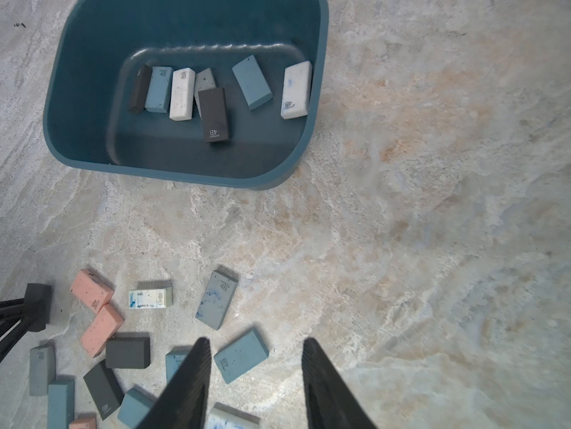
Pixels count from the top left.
- Which way is the blue eraser at 242,360, left or right of the gripper jaws?
- left
- By how much, and which way, is the storage box at 79,92 off to the side of the gripper?
- 18.3 cm to the left
- Along the approach vector, what's the offset from the TCP to the blue eraser at 242,360?
- 7.1 cm
- What's the image-vertical offset of the blue eraser at 242,360 from the gripper's line in the wrist camera?
- 11.0 cm down
- How far forward is the storage box at 79,92, measured from the fingertips along where the gripper points?
- 20.4 cm
